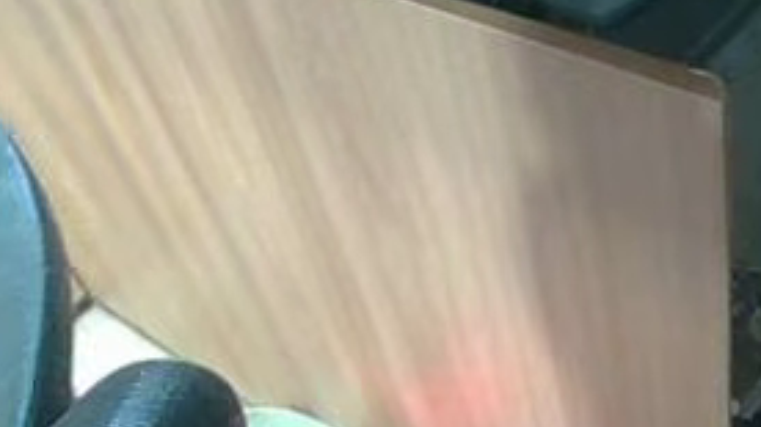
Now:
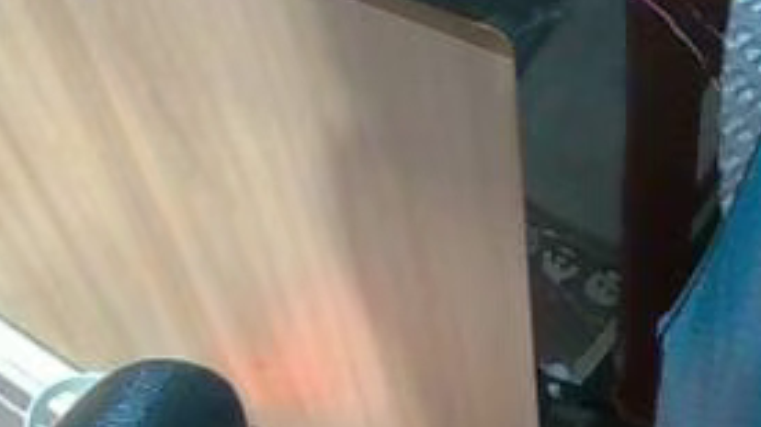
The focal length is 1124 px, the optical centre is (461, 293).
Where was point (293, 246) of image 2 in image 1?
[481, 285]
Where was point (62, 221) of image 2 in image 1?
[244, 264]
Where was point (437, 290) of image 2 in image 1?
[629, 326]
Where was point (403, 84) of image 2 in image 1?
[608, 128]
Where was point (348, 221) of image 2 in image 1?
[540, 261]
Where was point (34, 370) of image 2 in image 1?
hidden
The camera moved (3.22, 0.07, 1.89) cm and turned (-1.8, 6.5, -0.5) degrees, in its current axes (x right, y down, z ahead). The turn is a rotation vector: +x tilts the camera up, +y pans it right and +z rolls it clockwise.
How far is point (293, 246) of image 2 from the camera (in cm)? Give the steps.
In image 1: (481, 285)
Lens distortion: small
Without the rotation = (481, 285) rotated by (1.8, -6.5, 0.5) degrees = (353, 249)
Disparity in x = 353 − 293 = 60 px
Pixels from centre = 353 − 461 = -108 px
Depth = (focal length × move right − pixels from centre × move ahead) / disparity = (1124 × 3.22 − (-108) × 1.89) / 60 = (3619.28 − (-204.12)) / 60 = 3823.4 / 60 = 63.7 cm
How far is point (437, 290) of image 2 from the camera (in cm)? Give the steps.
In image 1: (629, 326)
Lens distortion: small
Without the rotation = (629, 326) rotated by (1.8, -6.5, 0.5) degrees = (500, 291)
Disparity in x = 500 − 437 = 63 px
Pixels from centre = 500 − 461 = 39 px
Depth = (focal length × move right − pixels from centre × move ahead) / disparity = (1124 × 3.22 − 39 × 1.89) / 63 = (3619.28 − 73.71) / 63 = 3545.57 / 63 = 56.3 cm
